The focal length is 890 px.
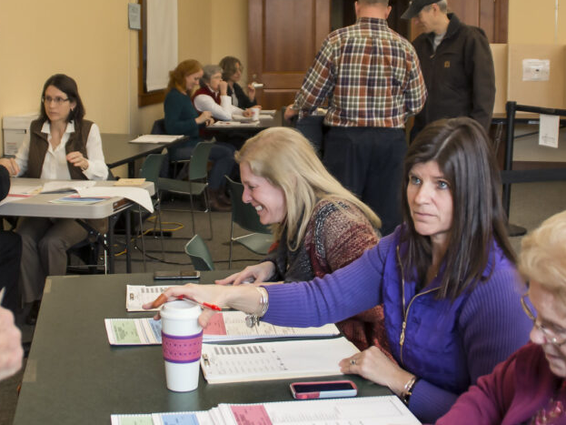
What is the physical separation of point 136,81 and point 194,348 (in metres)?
6.88

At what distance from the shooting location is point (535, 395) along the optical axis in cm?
146

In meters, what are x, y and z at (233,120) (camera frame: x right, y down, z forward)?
(-0.47, -0.86, 8.30)

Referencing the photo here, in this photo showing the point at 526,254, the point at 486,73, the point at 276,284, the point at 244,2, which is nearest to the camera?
the point at 526,254

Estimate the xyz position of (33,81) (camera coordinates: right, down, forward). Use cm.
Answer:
(-178, -93, 633)

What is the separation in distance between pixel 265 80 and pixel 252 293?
8.58 meters

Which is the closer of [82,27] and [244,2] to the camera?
[82,27]

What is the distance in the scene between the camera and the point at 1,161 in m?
4.91

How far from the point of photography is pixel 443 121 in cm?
201

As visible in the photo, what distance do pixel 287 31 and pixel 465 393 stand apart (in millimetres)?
8976

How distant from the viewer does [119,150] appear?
20.6ft

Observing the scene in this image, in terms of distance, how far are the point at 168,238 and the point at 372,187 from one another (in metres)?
2.26

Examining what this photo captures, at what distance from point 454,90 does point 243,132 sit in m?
2.65

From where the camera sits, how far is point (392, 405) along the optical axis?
1711 millimetres

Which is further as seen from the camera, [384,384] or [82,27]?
[82,27]

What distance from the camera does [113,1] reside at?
767 cm

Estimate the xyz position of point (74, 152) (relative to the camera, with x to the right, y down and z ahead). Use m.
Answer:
(-1.18, -0.34, 5.02)

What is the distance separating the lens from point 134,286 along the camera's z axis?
2.62m

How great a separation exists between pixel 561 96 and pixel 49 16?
575 cm

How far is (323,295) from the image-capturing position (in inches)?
84.2

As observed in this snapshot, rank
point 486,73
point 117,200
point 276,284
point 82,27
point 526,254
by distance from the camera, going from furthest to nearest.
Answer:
point 82,27 → point 486,73 → point 117,200 → point 276,284 → point 526,254

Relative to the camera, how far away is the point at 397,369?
5.94 feet

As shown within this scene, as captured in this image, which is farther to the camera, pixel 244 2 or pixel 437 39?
pixel 244 2
